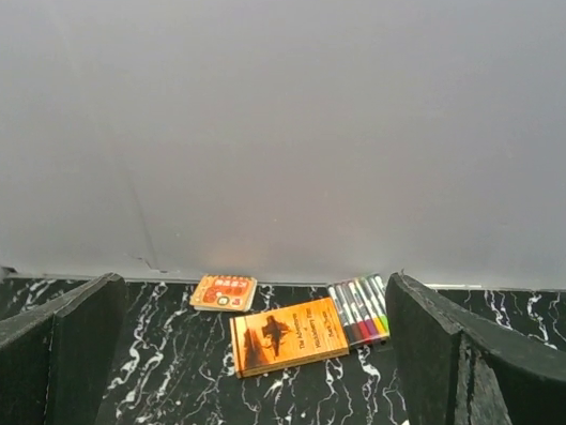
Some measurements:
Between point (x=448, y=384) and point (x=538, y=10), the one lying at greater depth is point (x=538, y=10).
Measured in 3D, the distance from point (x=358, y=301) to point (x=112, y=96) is 520 millimeters.
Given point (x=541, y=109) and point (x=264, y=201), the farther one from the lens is point (x=264, y=201).
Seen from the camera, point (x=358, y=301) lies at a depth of 781 millimeters.
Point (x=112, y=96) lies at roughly 735 millimeters from the camera.
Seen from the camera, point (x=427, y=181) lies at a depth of 720 millimeters.
